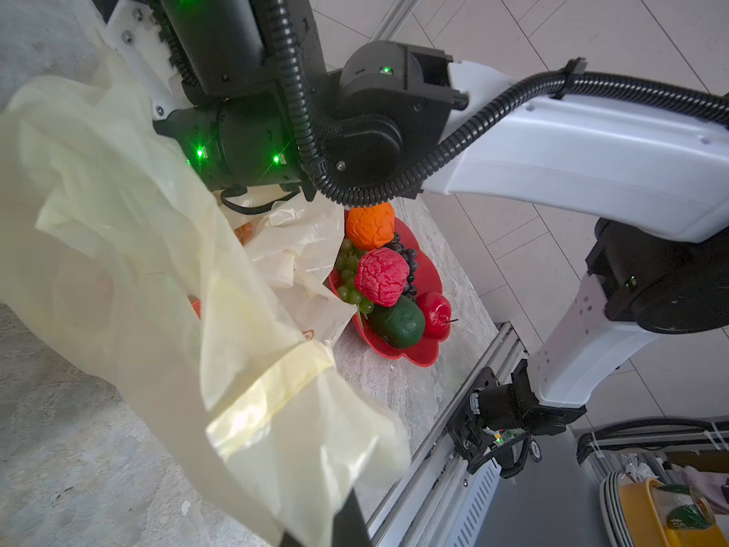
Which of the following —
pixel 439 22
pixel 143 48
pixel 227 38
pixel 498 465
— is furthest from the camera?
pixel 439 22

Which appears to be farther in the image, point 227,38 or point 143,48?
point 143,48

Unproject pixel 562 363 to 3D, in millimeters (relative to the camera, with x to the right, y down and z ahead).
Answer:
(231, 101, 395)

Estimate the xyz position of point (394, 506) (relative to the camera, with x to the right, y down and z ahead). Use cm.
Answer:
(3.4, 26.3, 36.5)

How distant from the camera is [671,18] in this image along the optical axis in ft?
1.944

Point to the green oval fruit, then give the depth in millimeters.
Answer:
[398,322], 410 millimeters

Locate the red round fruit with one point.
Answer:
[434, 313]

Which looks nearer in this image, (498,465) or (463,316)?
(498,465)

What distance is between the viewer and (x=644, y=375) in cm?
69.4

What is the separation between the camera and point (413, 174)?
0.195 m

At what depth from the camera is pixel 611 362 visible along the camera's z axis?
36.2 centimetres

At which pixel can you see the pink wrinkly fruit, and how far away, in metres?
[382,276], 0.388 metres

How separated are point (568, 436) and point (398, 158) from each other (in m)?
0.813

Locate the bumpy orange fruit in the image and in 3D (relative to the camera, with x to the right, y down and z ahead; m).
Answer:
[371, 226], at (0.005, -0.058, 0.427)

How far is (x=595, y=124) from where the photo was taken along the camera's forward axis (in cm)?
18.7

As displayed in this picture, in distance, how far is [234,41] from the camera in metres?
0.152

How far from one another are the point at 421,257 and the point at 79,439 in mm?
506

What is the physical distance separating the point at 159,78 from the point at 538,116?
0.231m

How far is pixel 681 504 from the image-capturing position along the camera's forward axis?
2.039ft

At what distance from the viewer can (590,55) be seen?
65.4 centimetres

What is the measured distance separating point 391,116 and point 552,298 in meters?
0.715
